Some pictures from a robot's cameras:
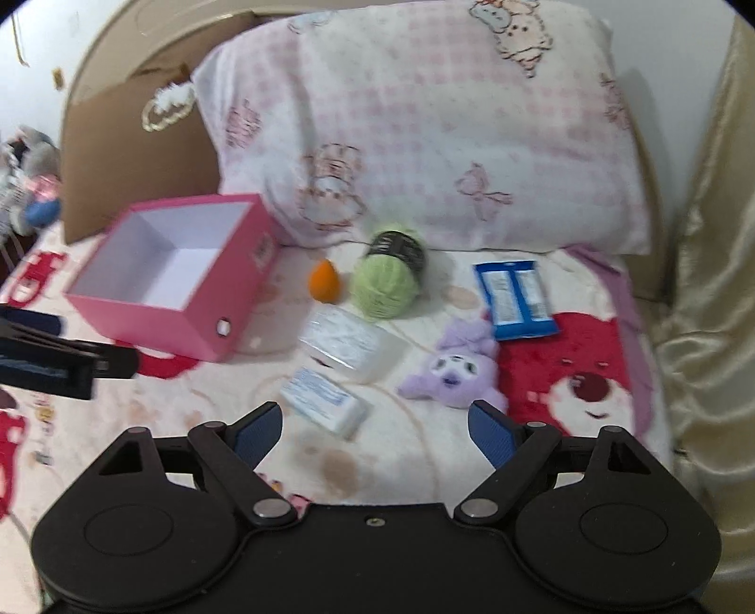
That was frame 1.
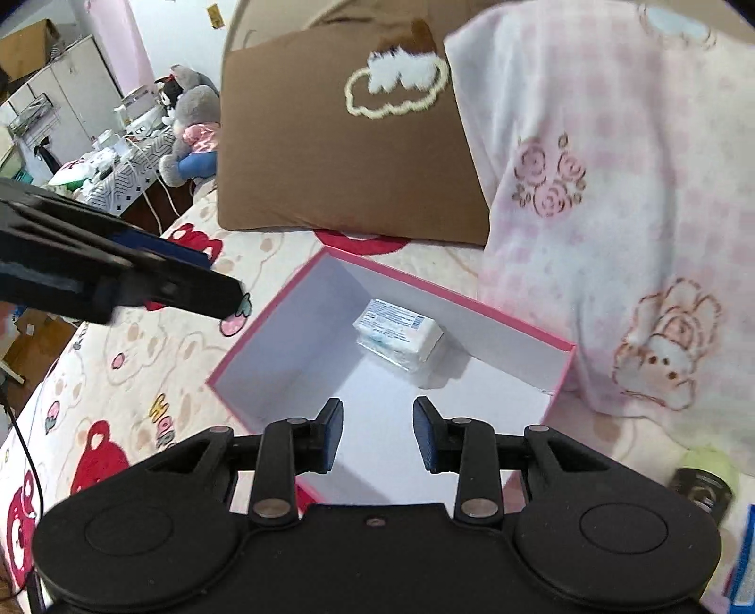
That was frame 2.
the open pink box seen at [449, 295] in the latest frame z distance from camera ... 27 cm
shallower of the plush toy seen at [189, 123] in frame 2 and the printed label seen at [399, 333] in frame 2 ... the printed label
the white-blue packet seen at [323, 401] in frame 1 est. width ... 4 cm
